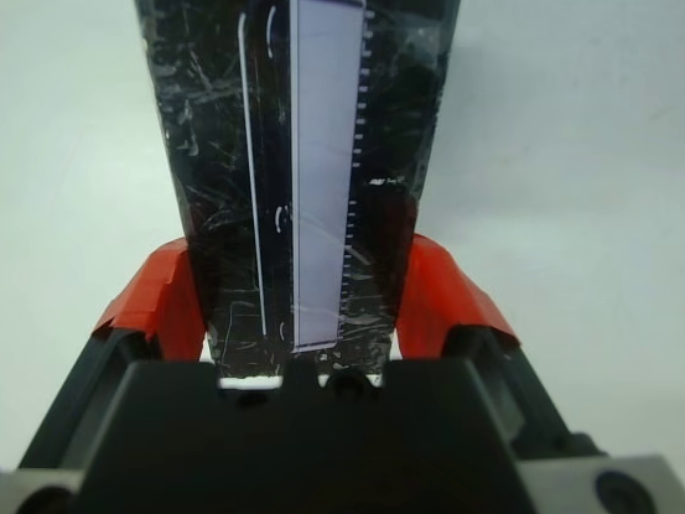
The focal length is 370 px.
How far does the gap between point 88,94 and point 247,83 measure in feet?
0.478

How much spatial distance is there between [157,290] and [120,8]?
0.144 meters

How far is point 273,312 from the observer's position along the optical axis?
0.109m

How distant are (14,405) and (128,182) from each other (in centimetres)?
26.7

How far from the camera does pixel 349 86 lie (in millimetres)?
82

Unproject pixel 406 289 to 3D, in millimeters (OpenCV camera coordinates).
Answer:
(19, 10, 112)

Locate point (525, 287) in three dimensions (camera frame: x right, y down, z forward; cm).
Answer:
(9.1, 1.6, 19.7)

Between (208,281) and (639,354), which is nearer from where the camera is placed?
(208,281)

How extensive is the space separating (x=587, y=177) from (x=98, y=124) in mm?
228

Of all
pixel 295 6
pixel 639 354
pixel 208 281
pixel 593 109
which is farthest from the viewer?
pixel 639 354

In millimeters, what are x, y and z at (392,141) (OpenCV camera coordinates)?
(11, -26, 90)

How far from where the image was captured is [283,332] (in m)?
0.112

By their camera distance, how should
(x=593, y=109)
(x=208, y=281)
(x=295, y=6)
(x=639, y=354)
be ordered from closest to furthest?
1. (x=295, y=6)
2. (x=208, y=281)
3. (x=593, y=109)
4. (x=639, y=354)

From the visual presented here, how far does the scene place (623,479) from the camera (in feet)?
0.170

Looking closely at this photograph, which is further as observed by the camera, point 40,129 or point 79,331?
point 79,331

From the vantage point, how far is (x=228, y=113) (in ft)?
0.268

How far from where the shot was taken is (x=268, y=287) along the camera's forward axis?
0.105m

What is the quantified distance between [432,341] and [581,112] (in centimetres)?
12.5

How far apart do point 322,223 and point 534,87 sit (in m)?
0.115

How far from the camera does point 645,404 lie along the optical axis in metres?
0.220

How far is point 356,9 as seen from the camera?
0.075 meters

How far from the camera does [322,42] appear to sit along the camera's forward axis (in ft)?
0.254

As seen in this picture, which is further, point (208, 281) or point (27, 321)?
point (27, 321)
